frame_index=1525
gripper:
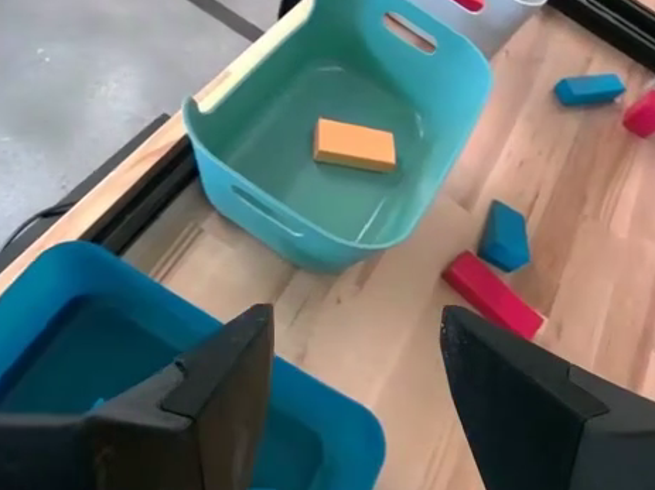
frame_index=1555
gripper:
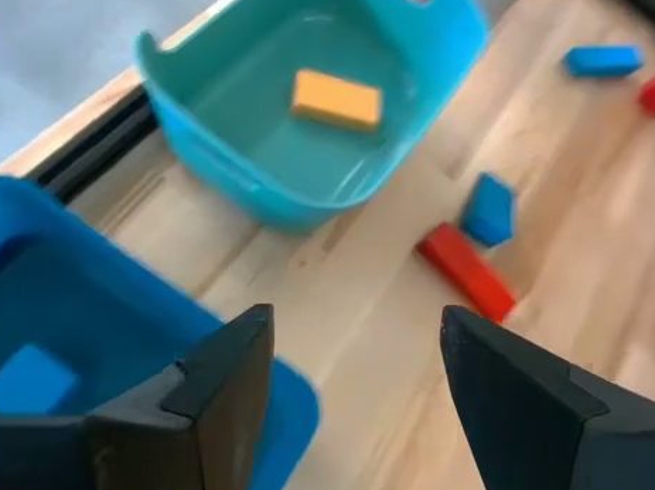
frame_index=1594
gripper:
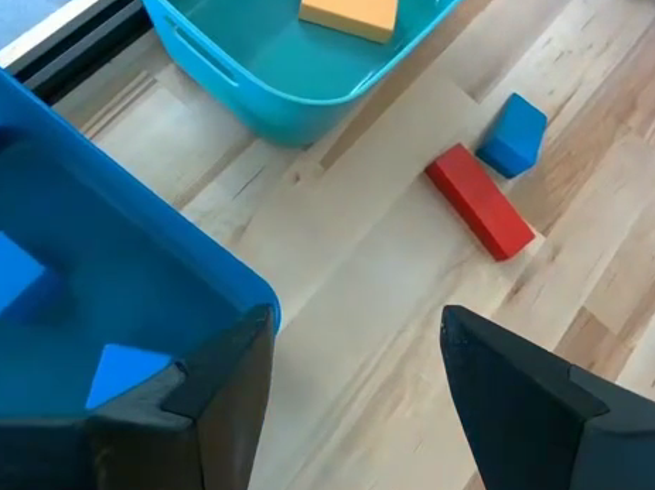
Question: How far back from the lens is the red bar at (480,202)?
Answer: 278 millimetres

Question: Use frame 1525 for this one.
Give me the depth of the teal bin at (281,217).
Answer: 251 millimetres

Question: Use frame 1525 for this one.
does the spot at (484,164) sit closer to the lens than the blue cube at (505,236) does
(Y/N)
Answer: N

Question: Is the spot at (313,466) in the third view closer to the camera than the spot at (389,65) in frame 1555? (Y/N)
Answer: Y

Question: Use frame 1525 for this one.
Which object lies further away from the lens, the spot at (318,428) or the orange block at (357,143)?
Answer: The orange block at (357,143)

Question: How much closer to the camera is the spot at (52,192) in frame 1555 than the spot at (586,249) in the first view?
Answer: 137 millimetres

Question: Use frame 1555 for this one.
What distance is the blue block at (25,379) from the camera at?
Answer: 206 millimetres

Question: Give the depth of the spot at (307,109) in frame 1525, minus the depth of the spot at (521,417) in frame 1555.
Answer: 290 millimetres

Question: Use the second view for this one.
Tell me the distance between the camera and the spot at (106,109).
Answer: 284 millimetres

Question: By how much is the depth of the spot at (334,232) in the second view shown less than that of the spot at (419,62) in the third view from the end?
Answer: 51 millimetres

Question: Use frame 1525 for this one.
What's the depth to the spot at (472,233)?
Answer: 362 millimetres

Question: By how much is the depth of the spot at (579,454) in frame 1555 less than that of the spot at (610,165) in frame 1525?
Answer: 378 millimetres

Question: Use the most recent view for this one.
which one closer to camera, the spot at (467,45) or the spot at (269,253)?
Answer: The spot at (269,253)

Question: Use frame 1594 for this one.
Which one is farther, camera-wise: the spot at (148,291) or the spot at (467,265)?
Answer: The spot at (467,265)

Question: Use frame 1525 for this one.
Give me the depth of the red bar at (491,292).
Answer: 327 millimetres

